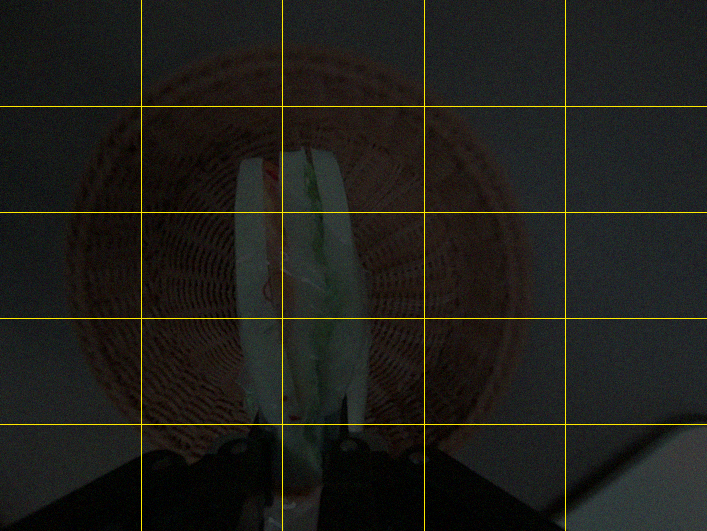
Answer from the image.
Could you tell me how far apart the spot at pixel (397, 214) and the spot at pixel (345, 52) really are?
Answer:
10.3 cm
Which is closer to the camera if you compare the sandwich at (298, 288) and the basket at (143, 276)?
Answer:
the sandwich
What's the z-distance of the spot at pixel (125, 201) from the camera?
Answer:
27.5 cm
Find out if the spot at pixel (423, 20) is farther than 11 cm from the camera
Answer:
yep
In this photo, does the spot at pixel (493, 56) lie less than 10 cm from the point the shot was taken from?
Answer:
nope
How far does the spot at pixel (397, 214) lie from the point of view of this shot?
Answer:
28.6 cm
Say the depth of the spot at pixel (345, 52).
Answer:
22.7 cm
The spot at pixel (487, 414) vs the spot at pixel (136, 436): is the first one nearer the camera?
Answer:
yep
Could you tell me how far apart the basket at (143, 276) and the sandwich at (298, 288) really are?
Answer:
21.9 cm
